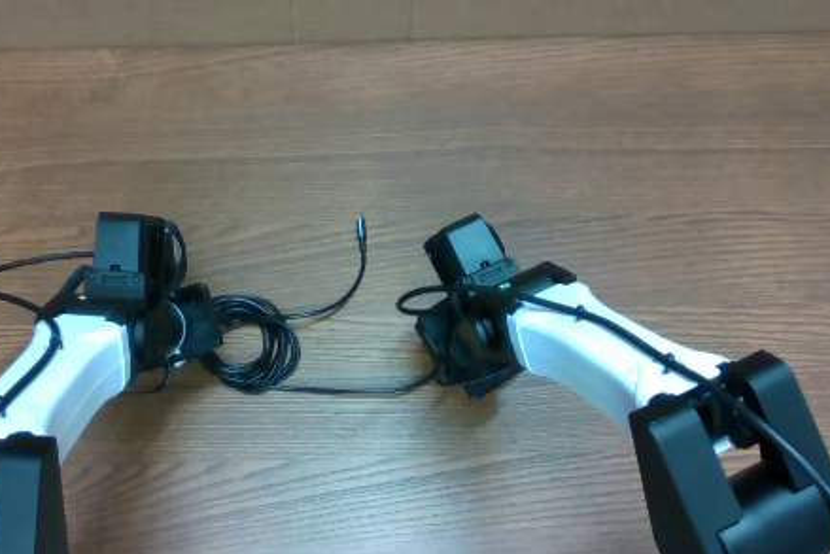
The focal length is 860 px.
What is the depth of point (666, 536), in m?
0.509
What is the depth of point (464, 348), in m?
0.802
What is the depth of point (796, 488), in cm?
47.8
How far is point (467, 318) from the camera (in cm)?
68.8
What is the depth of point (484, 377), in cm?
84.7
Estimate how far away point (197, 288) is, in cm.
82.8
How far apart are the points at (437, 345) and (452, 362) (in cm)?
2.2
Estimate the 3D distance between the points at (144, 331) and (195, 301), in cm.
16.8
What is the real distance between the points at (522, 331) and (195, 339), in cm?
33.2
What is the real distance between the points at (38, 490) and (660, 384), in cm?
35.4
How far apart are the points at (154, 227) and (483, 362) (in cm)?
31.8
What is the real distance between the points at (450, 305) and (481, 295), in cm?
17.1
